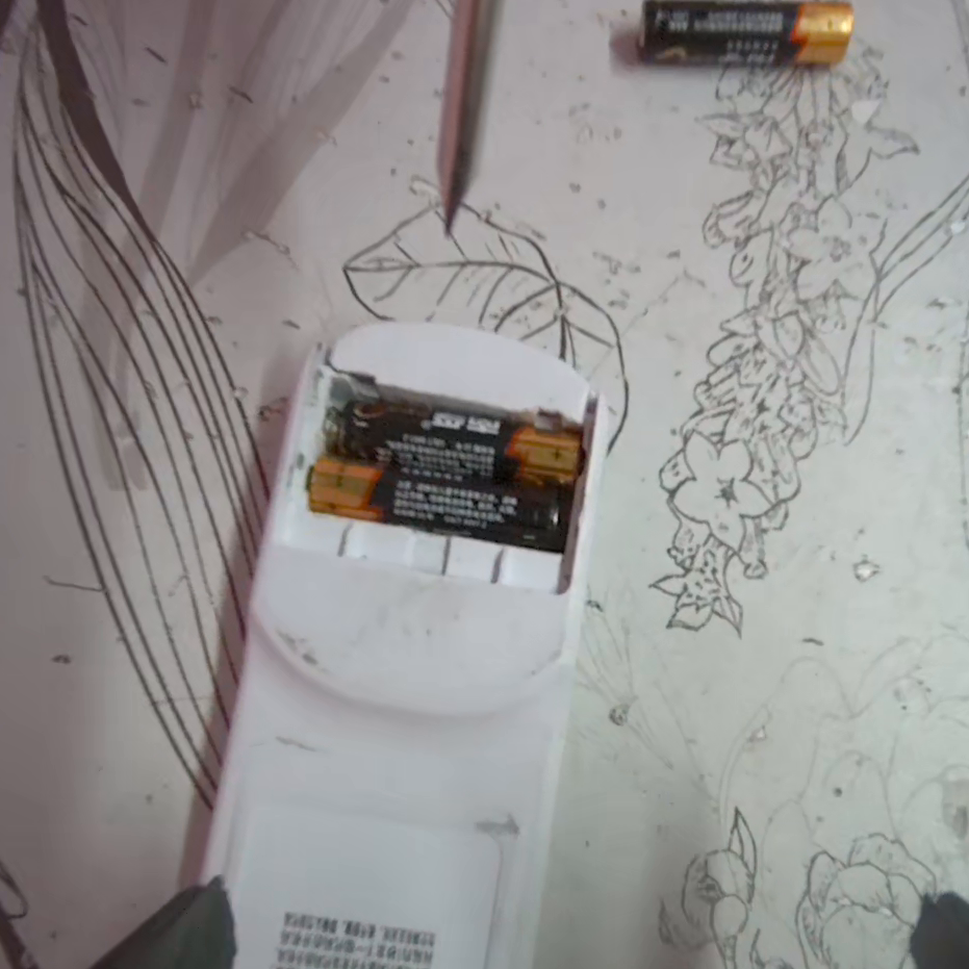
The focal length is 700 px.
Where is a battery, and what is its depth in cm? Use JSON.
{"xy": [693, 31], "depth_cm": 14.3}
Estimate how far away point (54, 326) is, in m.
0.139
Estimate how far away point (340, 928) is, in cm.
11.1
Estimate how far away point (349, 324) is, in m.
0.141
